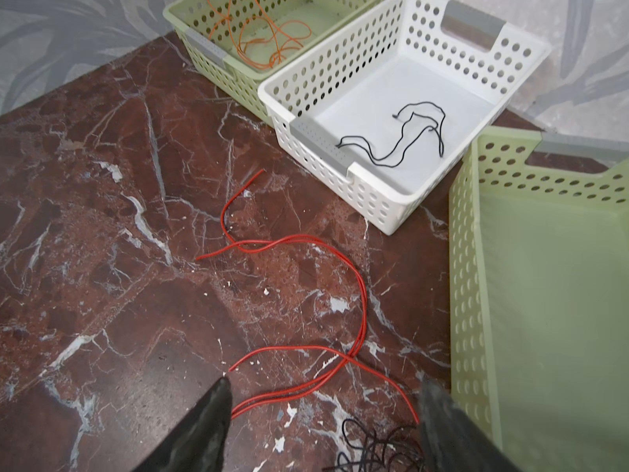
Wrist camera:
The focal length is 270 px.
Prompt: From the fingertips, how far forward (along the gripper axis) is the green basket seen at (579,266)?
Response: 17.6 cm

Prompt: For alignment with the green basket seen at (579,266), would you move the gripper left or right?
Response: Right

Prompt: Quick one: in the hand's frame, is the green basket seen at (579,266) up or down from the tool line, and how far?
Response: 6.6 cm down

